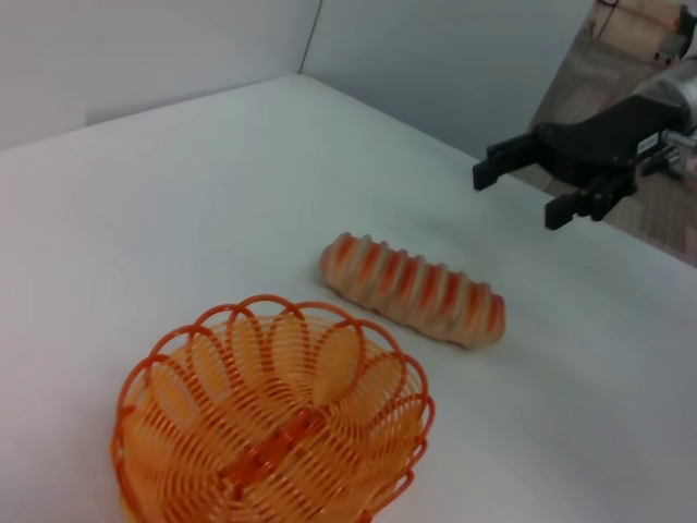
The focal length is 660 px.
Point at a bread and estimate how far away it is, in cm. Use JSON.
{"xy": [412, 289], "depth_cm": 46.0}
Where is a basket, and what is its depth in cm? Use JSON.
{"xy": [272, 436], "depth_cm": 33.6}
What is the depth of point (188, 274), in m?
0.441
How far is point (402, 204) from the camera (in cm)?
64.5
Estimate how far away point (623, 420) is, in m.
0.472
